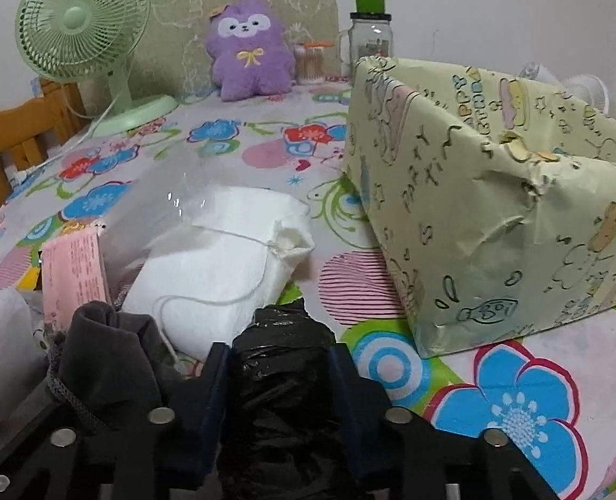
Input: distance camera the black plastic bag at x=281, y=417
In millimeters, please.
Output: 97 mm.
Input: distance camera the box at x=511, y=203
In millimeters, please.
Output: 75 mm.
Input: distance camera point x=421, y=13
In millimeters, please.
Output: 549 mm.
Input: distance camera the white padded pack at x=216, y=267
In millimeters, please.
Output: 142 mm.
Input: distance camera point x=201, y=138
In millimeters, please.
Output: 365 mm.
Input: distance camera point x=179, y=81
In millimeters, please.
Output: 580 mm.
